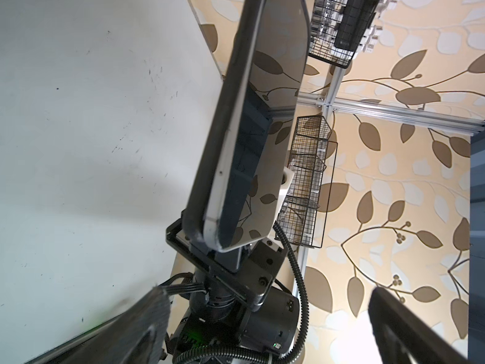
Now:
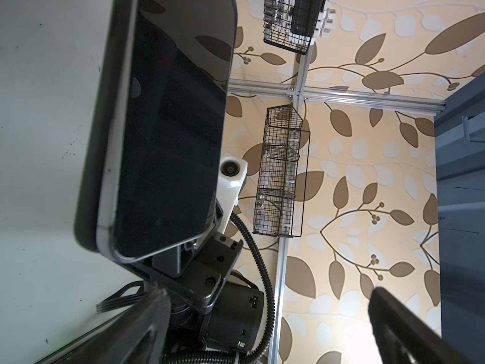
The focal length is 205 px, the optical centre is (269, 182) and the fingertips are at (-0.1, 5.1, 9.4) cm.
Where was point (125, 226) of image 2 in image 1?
[223, 220]
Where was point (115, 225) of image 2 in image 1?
[220, 218]
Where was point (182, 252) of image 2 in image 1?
[242, 250]
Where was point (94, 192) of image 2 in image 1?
[206, 189]
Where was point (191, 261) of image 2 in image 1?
[246, 260]
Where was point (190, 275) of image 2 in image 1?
[244, 272]
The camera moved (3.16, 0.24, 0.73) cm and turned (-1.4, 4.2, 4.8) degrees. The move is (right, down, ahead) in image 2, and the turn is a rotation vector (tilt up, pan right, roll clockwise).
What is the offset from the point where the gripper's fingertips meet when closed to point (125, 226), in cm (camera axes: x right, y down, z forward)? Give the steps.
Match in image 1: (223, 220)
Lens distortion: small
With the camera's turn undone = (223, 220) rotated by (1.4, -4.2, -4.8) degrees = (210, 220)
Disparity in x = 210 − 125 = 85 px
Pixels from centre = 210 − 269 = -59 px
Depth = (focal length × move right − pixels from centre × move ahead) / disparity = (205 × 3.16 − (-59) × 0.73) / 85 = (647.8 − (-43.07)) / 85 = 690.87 / 85 = 8.1 cm
Right of the camera ≈ -5.8 cm
Down from the camera ≈ 1.6 cm
Offset = (right, down, depth) − fingertips = (-5.8, 1.6, 8.1) − (-0.1, 5.1, 9.4) = (-5.7, -3.5, -1.3) cm
If I closed now, would that point be between the fingertips? no
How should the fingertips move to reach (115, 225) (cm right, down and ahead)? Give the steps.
Match in image 1: (220, 218)
Lens distortion: small
With the camera's turn undone = (220, 218) rotated by (1.4, -4.2, -4.8) degrees = (207, 218)
Disparity in x = 207 − 115 = 92 px
Pixels from centre = 207 − 269 = -62 px
Depth = (focal length × move right − pixels from centre × move ahead) / disparity = (205 × 3.16 − (-62) × 0.73) / 92 = (647.8 − (-45.26)) / 92 = 693.06 / 92 = 7.5 cm
Right of the camera = (x − centre x) × depth / focal length = (115 − 269) × 7.5 / 205 = -5.6 cm
Down from the camera = (y − centre y) × depth / focal length = (225 − 182) × 7.5 / 205 = 1.6 cm
Offset = (right, down, depth) − fingertips = (-5.6, 1.6, 7.5) − (-0.1, 5.1, 9.4) = (-5.5, -3.5, -1.9) cm
If I closed now, would that point be between the fingertips? no
